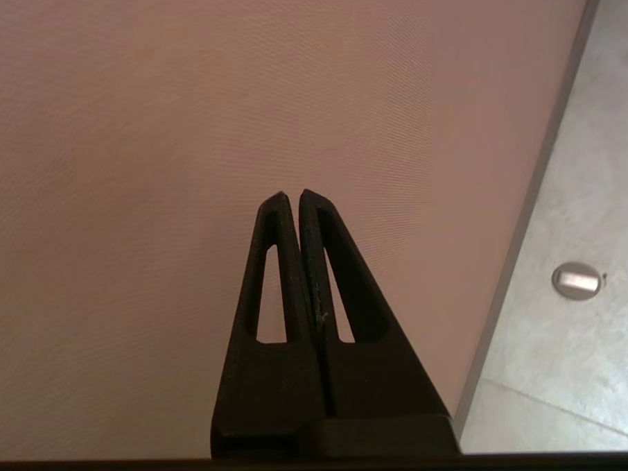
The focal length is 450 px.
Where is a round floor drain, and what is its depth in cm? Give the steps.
Location: (576, 281)
Opposite edges: (568, 298), (585, 263)
Size in the image = sqrt((585 - 568)**2 + (298 - 263)**2) = 39 px
Actual size ~ 5.9 cm
Distance from the camera = focal length * actual size / size in the image = 450 * 5.9 / 39 = 68.1 cm
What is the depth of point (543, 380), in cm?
63.0
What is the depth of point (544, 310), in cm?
66.8
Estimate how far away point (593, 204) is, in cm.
69.5
